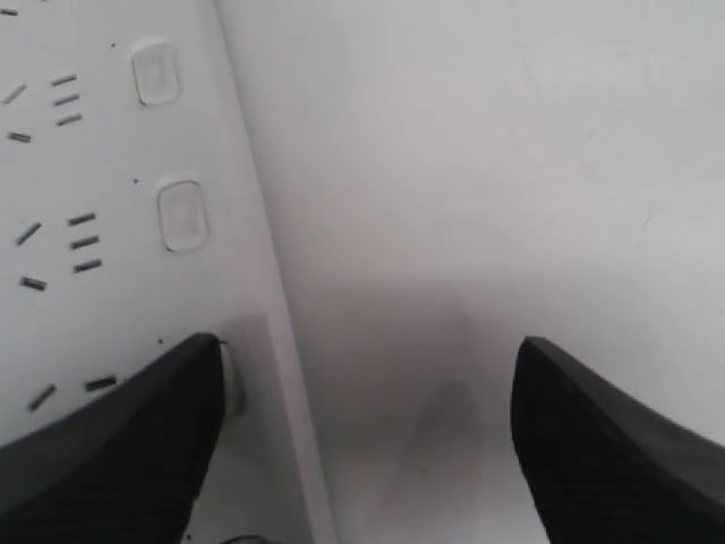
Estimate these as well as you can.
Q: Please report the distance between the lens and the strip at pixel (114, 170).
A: approx. 14.4 cm
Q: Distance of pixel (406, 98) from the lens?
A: approx. 16.5 cm
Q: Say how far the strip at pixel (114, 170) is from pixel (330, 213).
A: approx. 5.7 cm
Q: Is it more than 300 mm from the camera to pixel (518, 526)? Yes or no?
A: no
